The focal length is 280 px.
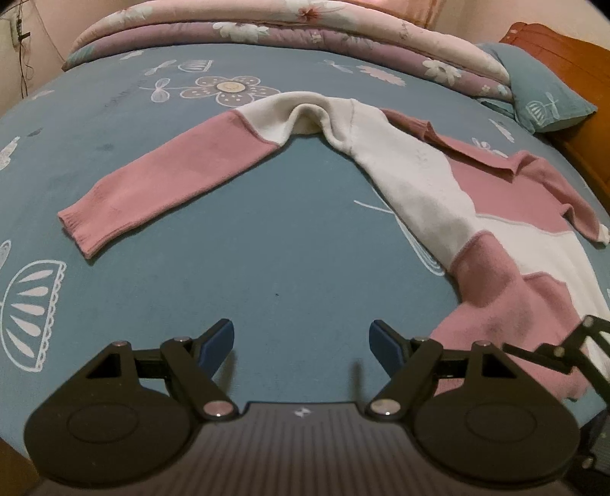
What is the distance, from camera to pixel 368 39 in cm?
72.8

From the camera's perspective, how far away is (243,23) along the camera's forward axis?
68.3 centimetres

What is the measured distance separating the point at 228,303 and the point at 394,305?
126mm

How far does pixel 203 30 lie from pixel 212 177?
2.688 ft

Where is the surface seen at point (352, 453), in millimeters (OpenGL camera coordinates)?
(9, -37, -43)

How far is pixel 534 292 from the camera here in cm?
23.4

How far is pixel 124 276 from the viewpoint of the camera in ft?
0.618

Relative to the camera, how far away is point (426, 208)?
0.251 m

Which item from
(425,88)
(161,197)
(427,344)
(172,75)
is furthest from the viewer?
(425,88)

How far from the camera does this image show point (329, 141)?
1.062 ft

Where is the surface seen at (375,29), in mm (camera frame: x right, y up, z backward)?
(244, 757, -694)

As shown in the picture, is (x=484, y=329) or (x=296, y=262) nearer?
(x=484, y=329)

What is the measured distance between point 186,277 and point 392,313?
15.8cm

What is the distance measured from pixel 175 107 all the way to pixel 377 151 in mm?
310

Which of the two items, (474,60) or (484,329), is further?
(474,60)

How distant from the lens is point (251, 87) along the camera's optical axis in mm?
443

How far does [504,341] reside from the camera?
16.5 centimetres

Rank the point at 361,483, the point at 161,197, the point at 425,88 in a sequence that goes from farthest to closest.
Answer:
the point at 425,88
the point at 161,197
the point at 361,483

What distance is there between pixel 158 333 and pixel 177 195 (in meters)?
0.128

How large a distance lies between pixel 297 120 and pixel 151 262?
237mm

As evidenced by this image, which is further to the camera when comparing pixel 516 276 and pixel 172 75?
pixel 172 75

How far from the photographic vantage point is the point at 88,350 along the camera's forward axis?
14.8 cm

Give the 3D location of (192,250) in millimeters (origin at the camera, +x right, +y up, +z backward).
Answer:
(-86, 5, -213)
